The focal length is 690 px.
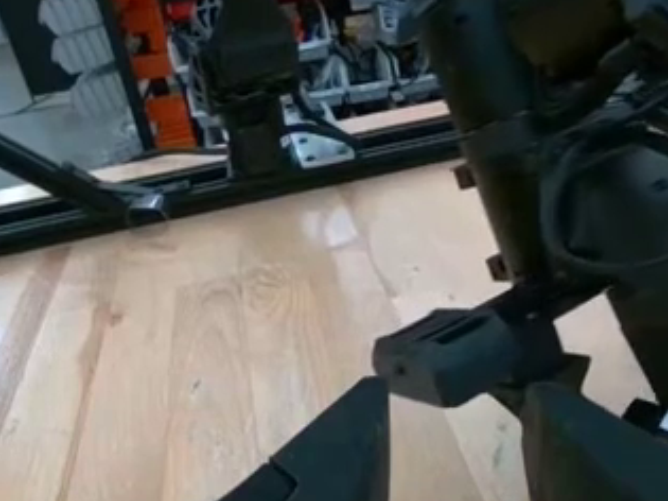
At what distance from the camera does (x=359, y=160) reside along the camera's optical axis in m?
0.63

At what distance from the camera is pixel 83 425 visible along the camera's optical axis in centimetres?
38.3

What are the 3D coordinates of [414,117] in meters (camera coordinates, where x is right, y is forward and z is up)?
(0.085, 0.727, 0.138)

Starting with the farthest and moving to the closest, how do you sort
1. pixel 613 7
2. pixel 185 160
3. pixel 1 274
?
pixel 185 160 > pixel 1 274 > pixel 613 7

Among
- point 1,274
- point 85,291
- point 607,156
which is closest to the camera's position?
point 607,156

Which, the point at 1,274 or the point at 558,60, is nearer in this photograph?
the point at 558,60

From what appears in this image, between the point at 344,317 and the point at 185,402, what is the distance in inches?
4.32

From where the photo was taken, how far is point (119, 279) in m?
0.53

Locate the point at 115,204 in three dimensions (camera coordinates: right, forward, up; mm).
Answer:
(-184, 607, 38)

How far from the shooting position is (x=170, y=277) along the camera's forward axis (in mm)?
521

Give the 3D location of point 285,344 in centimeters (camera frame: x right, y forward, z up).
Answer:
(-2.9, 41.9, -5.7)

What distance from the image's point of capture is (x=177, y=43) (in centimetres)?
250.9

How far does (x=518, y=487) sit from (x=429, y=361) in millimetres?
108

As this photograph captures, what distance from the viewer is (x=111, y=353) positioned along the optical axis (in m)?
0.44

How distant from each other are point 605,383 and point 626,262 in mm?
138

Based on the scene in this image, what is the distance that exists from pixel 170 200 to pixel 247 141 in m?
0.08

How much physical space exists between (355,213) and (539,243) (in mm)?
325

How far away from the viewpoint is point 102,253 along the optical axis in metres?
0.58

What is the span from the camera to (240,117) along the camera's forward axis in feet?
1.97

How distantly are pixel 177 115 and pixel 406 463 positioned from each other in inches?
96.92

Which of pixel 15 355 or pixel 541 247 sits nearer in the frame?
pixel 541 247

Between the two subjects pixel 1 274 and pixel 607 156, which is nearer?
pixel 607 156

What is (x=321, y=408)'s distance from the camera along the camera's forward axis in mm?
361
